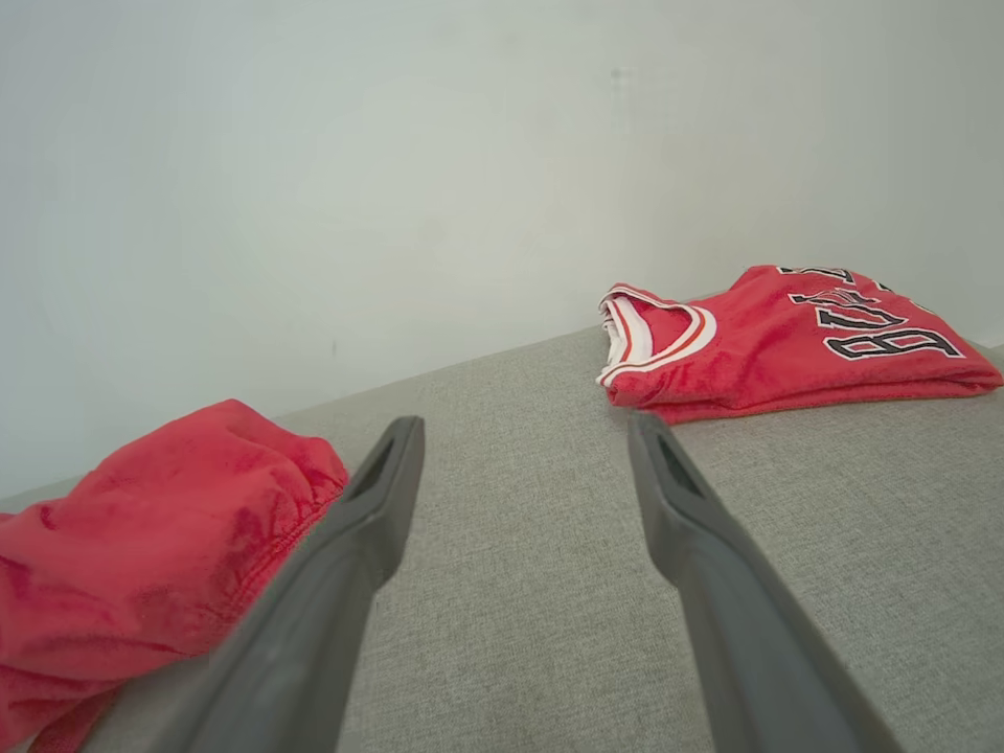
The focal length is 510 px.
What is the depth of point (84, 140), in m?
0.474
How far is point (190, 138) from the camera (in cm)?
48.8
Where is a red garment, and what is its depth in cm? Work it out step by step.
Position in the image: (806, 341)
Opposite edges: (610, 354), (946, 323)
Apparent size = sqrt((946 - 610)^2 + (354 - 323)^2) = 337 px
True size: about 20.3 cm
Depth = focal length * true size / apparent size = 510 * 20.3 / 337 = 30.7 cm
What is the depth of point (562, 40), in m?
0.503
